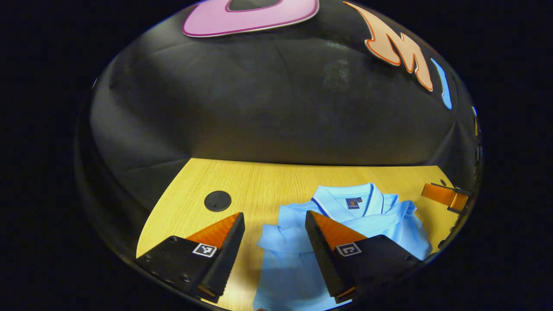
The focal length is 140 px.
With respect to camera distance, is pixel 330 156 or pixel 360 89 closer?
pixel 360 89

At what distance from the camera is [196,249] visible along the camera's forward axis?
62 mm

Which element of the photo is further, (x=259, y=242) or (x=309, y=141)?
(x=309, y=141)

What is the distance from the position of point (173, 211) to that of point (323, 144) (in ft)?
1.127

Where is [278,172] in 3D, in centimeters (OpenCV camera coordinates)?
(0.3, 3.4, 29.6)

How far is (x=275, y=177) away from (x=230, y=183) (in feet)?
0.314

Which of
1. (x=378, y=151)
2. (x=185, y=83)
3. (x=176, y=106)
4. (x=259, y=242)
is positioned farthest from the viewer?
(x=378, y=151)

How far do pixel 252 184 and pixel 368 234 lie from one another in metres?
0.245

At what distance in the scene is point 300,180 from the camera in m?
0.279

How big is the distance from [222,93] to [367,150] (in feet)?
1.128

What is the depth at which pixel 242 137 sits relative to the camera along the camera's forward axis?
27.1cm

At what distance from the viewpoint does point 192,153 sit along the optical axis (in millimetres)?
297

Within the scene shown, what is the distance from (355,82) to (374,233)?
12.08 inches

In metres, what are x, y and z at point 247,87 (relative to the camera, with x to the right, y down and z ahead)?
(-0.051, -0.140, 0.205)

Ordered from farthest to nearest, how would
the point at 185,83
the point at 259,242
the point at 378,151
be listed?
the point at 378,151
the point at 185,83
the point at 259,242

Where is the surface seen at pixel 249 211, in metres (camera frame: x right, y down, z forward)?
(-0.047, 0.100, 0.216)

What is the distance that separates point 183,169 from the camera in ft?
0.962

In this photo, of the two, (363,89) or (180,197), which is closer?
(363,89)

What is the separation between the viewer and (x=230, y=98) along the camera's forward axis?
0.709 feet

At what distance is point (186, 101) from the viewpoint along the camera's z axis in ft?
0.682

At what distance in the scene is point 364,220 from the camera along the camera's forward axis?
7.17 inches

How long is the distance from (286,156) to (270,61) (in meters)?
0.220

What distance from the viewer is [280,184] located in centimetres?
26.8
